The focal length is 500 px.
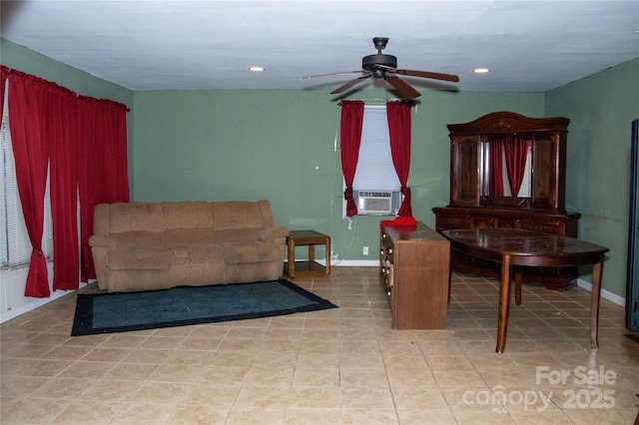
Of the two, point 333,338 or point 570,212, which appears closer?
point 333,338

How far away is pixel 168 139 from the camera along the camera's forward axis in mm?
6672

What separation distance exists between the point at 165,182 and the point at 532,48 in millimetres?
4715

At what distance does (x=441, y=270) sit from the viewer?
3973 mm

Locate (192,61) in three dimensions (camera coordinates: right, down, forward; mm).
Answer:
(-1279, -1520, 5000)

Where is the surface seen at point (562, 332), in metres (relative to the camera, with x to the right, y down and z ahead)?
(1.94, 0.96, 3.97)

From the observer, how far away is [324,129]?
6.61 metres

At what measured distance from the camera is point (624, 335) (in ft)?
12.7

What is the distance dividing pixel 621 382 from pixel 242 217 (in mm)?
4185

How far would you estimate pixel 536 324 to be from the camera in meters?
4.19

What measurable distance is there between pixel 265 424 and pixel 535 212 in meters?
4.26

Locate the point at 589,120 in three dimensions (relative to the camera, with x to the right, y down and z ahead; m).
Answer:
(2.97, -1.02, 5.47)

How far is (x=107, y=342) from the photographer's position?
3697 millimetres

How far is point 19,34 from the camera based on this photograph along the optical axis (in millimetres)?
4020

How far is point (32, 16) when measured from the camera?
3.57 metres

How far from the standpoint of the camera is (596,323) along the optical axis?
3.62 meters

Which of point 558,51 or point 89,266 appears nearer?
point 558,51

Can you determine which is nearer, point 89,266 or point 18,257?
point 18,257

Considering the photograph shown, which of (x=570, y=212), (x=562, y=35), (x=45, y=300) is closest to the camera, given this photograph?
(x=562, y=35)

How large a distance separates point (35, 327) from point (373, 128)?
4.47 meters

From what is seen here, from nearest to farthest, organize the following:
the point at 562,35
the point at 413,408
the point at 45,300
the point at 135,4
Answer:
the point at 413,408 → the point at 135,4 → the point at 562,35 → the point at 45,300

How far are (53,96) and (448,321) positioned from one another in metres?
4.16

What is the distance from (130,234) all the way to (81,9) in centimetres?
267
